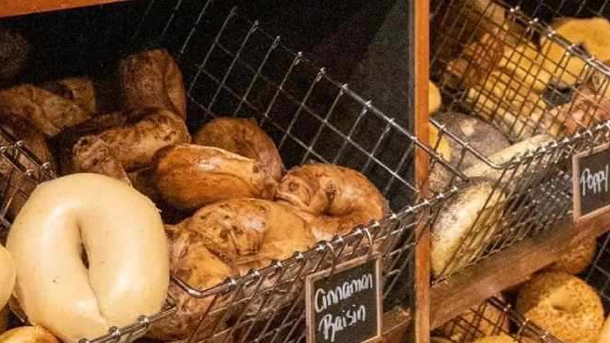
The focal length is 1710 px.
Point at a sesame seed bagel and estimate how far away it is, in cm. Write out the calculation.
Location: (562, 306)
Edge pixels: (522, 287), (602, 326)
Apparent size = sqrt((602 - 522)**2 + (326 - 287)**2) = 89 px
Physical size ~ 9.7 cm
Depth = focal length * physical size / apparent size = 1710 * 9.7 / 89 = 186.4 cm
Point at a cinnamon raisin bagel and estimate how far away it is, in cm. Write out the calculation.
Location: (331, 199)
Edge pixels: (278, 184), (388, 211)
Apparent size = sqrt((388 - 278)**2 + (211 - 184)**2) = 113 px
Physical size ~ 8.6 cm
Depth = focal length * physical size / apparent size = 1710 * 8.6 / 113 = 130.1 cm
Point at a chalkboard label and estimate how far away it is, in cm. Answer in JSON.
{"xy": [343, 310], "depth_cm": 122.7}
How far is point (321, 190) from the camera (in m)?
1.299
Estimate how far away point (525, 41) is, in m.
1.734
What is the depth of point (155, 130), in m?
1.290
